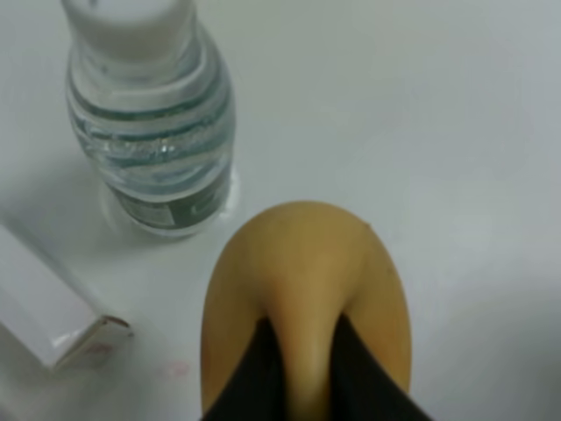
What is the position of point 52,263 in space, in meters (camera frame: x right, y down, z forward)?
(-0.120, 0.030, 0.283)

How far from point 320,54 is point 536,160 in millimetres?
146

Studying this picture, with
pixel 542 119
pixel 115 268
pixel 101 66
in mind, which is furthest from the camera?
pixel 542 119

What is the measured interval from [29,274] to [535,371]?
26.2cm

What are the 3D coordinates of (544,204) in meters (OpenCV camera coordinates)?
(0.157, -0.001, 0.320)

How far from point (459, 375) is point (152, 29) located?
0.780ft

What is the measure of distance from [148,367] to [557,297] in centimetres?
23.0

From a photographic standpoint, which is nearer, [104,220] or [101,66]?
[101,66]

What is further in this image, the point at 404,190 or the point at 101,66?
the point at 404,190

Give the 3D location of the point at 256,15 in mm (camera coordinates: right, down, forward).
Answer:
(-14, -118, 330)

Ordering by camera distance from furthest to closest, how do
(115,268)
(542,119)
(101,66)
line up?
(542,119) → (115,268) → (101,66)

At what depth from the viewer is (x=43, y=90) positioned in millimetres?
305

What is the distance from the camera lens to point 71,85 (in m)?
0.18

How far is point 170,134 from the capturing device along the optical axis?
0.20 meters

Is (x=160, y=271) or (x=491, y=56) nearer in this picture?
(x=160, y=271)

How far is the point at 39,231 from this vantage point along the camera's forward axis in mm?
287

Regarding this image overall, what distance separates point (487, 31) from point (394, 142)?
0.10m

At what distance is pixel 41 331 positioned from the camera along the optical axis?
0.672 ft

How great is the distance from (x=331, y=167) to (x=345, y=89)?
0.165 ft

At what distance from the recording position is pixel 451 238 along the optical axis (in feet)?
1.01

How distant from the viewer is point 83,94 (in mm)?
180

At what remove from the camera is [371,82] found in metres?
0.33

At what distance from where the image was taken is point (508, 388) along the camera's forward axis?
293mm
